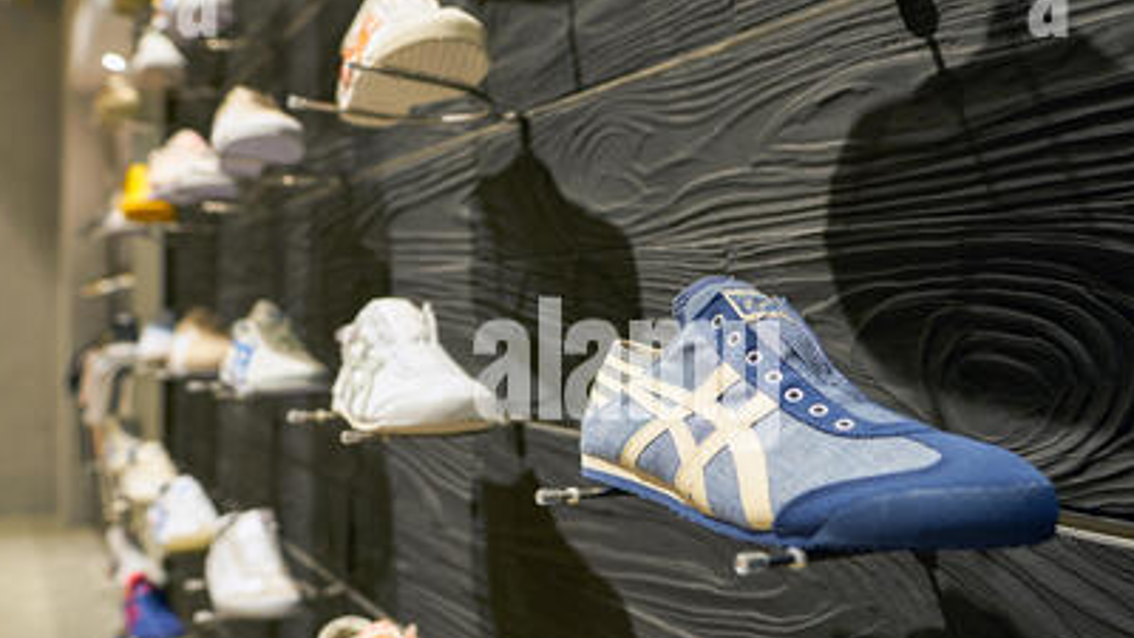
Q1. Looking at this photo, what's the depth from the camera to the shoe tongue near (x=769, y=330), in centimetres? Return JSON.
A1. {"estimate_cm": 66.3}

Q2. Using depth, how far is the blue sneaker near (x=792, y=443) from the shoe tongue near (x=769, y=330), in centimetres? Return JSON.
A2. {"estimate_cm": 7.8}

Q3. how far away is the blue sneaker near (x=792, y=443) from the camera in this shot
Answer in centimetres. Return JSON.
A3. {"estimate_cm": 61.5}

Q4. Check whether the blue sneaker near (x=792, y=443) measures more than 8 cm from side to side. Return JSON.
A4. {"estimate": true}

